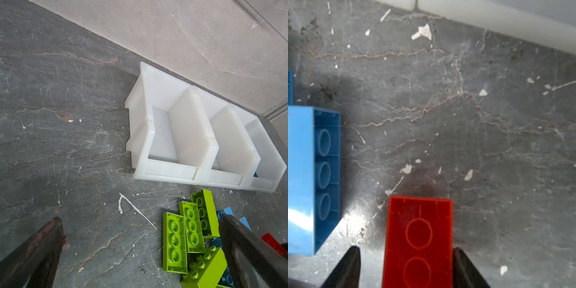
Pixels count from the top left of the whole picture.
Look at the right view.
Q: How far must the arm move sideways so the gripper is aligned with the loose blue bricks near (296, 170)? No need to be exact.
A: 5 centimeters to the left
